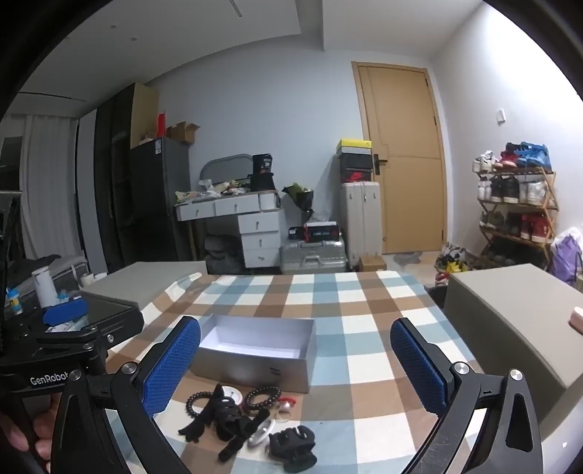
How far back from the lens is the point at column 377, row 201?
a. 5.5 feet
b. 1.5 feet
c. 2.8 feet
a. 5.5 feet
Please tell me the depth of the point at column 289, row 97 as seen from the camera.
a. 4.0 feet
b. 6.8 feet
b. 6.8 feet
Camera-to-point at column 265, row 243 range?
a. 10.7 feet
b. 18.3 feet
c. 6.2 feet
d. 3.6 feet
c. 6.2 feet
